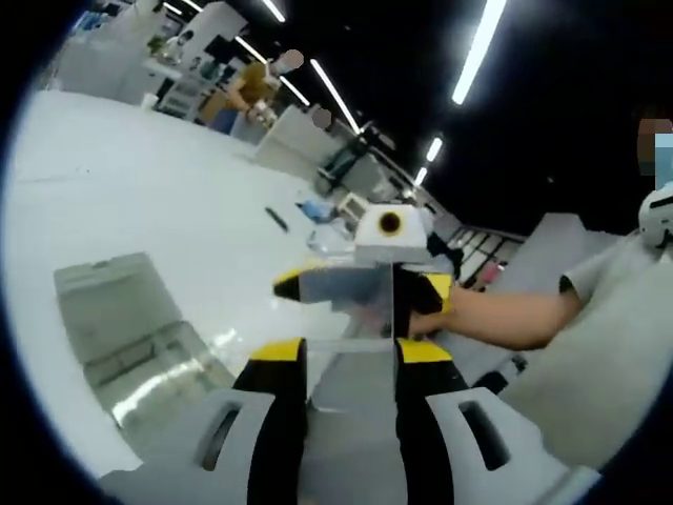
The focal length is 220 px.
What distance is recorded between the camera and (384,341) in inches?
3.88

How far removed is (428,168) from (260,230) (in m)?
5.363

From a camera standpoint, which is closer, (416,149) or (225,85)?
(225,85)

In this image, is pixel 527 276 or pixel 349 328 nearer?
pixel 349 328

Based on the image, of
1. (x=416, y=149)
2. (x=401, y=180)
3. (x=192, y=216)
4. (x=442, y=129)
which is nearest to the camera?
(x=192, y=216)

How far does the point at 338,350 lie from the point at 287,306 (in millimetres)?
378

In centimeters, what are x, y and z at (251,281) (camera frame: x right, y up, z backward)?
(-19.2, -7.4, -42.5)

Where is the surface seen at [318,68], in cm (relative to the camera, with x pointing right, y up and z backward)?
(-53.5, 336.2, -327.9)

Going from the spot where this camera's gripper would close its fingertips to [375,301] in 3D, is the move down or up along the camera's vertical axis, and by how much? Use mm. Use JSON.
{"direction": "up", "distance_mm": 23}

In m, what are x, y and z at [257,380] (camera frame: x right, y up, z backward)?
(-0.034, -0.052, -0.069)

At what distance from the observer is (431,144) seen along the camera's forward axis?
13.247 feet

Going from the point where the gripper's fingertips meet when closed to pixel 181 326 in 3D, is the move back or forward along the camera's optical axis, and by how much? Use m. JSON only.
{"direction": "forward", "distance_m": 0.076}

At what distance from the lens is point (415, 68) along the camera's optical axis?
2.424 meters

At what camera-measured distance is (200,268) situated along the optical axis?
0.339 metres

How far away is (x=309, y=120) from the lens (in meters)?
1.134

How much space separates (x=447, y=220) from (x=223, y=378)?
6301 mm

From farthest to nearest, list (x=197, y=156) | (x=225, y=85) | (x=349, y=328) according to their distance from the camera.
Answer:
(x=225, y=85)
(x=197, y=156)
(x=349, y=328)

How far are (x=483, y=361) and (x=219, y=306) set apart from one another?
216.5 cm

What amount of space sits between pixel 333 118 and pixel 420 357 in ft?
17.150

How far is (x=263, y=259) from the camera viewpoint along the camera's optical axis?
1.694ft

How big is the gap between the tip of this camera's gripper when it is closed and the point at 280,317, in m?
0.323

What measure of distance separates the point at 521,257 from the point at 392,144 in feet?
13.237

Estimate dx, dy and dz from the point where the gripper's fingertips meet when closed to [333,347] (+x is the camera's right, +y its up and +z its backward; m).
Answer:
(-0.003, 0.001, 0.025)

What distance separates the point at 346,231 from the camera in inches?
46.81

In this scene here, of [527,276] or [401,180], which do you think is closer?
[527,276]

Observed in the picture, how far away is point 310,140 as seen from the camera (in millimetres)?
1325

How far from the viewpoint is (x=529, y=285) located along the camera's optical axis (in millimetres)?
1775
